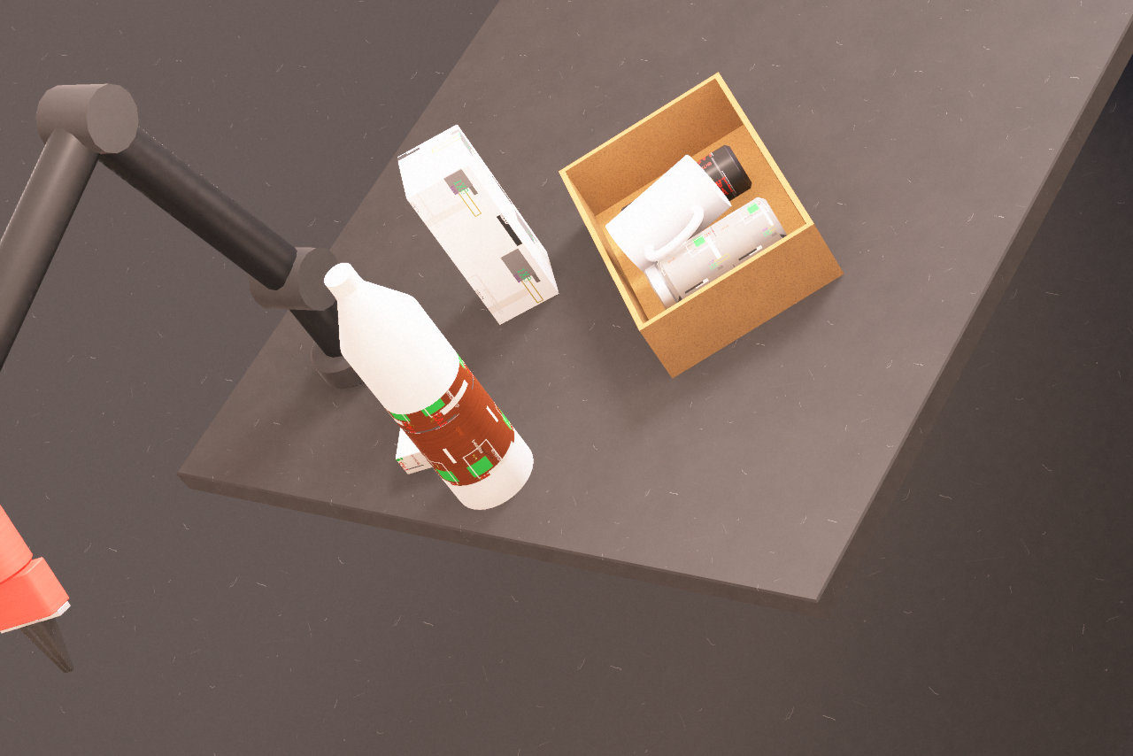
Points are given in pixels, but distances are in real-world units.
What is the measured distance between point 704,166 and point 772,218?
0.493 feet

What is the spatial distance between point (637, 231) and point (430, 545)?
1288 millimetres

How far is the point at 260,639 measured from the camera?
394.1 cm

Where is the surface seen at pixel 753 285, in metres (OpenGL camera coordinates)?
(0.184, 0.091, -2.631)

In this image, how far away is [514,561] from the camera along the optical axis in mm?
3793

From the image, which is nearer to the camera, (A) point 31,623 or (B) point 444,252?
(A) point 31,623

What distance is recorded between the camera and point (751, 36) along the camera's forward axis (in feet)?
9.77

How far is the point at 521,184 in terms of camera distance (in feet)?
9.85

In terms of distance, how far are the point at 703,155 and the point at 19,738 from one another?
1.72 metres

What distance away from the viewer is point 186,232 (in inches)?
186.67

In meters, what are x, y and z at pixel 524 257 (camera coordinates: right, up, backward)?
(-0.044, 0.127, -2.804)

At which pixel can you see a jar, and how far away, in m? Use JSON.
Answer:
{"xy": [714, 251], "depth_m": 2.658}

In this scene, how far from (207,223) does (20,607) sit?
0.43m

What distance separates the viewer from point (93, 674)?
13.358 feet

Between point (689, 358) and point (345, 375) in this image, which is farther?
point (345, 375)

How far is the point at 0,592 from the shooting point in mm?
2585

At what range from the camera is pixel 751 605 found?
3524 millimetres

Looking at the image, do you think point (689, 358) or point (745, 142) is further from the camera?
point (745, 142)

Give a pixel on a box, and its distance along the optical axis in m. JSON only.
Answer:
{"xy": [477, 224], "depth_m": 2.766}
